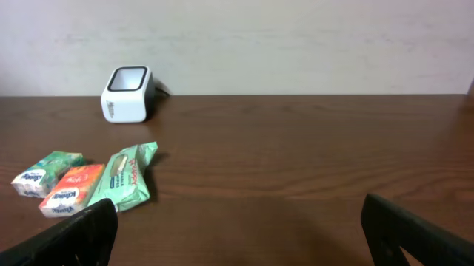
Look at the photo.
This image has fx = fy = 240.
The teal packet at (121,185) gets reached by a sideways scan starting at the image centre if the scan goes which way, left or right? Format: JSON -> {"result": "left"}
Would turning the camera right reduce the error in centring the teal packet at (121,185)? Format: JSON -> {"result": "no"}
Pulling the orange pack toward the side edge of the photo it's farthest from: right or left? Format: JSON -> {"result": "right"}
